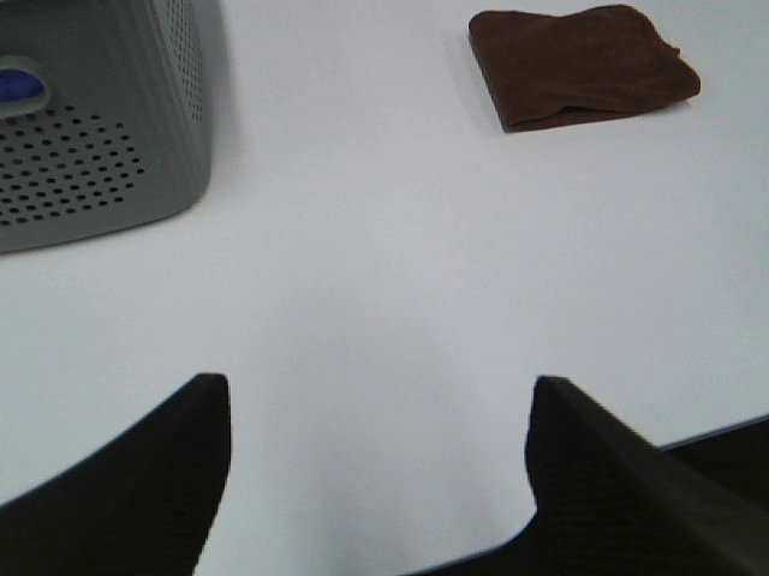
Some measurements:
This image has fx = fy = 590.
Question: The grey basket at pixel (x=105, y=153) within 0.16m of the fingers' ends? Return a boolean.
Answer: False

